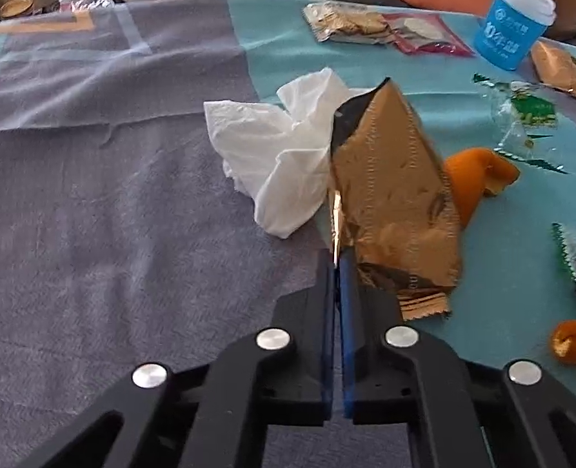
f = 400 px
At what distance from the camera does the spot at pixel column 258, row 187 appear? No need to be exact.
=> I'd say 159 mm.
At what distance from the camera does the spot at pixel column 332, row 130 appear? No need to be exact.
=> I'd say 150 mm.
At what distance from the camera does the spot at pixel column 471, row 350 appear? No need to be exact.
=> I'd say 151 mm.
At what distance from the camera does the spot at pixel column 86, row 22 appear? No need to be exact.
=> I'd say 221 mm.
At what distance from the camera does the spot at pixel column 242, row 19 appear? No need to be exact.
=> I'd say 251 mm.
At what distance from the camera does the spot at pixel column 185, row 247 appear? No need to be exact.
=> I'd say 155 mm.
